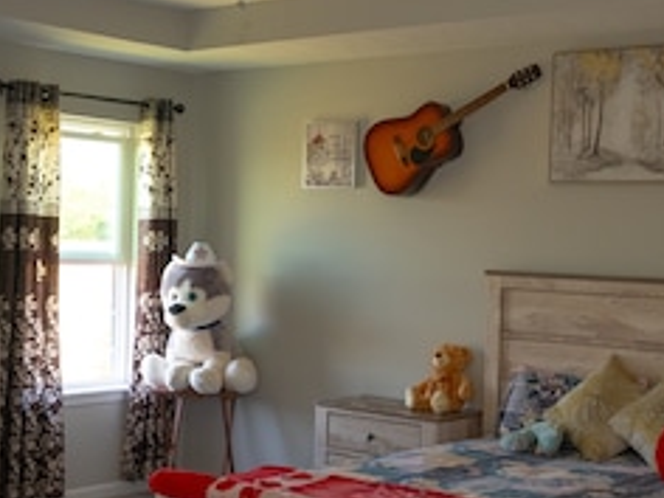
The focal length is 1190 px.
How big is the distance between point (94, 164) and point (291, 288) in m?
1.19

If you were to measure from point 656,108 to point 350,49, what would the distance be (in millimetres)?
1432

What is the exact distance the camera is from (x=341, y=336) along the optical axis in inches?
227

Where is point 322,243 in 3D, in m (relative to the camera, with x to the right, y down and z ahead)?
(-0.05, -0.02, 5.85)

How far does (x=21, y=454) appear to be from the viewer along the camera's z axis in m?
5.56

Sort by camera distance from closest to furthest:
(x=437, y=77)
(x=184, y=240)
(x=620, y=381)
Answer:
(x=620, y=381), (x=437, y=77), (x=184, y=240)

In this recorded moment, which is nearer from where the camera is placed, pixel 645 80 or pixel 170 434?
pixel 645 80

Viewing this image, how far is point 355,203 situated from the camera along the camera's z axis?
5.73 m

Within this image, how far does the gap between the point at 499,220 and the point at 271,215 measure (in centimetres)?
136

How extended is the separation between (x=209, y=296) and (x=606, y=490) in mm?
2471

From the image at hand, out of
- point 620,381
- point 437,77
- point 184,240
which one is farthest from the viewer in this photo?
point 184,240

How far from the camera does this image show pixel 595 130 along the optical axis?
4.88m

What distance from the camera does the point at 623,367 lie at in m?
4.61

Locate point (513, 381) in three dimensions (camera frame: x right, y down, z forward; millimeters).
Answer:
(769, 561, 4977)

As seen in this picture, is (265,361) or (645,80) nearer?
(645,80)

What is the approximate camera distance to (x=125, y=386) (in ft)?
20.2

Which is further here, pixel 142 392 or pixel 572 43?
pixel 142 392

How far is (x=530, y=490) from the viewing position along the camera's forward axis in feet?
12.3

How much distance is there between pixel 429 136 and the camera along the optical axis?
17.4 ft

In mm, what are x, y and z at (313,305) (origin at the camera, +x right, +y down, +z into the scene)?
(-89, 282, 5887)

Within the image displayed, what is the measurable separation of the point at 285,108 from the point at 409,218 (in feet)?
3.10

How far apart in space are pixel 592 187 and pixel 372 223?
1.17m

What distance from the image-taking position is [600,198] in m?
4.90
